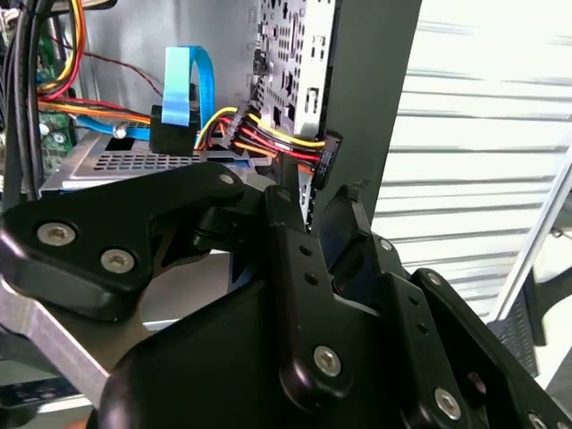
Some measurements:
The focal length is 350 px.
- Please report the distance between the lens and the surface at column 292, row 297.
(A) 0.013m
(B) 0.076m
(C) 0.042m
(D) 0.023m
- B
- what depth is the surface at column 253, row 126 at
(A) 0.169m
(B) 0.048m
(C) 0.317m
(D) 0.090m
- A
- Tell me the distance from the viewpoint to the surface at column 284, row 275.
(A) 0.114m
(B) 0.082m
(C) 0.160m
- B
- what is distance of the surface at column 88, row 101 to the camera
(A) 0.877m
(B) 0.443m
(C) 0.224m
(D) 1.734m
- C
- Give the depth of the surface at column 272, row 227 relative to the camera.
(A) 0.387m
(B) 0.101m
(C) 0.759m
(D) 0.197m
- B
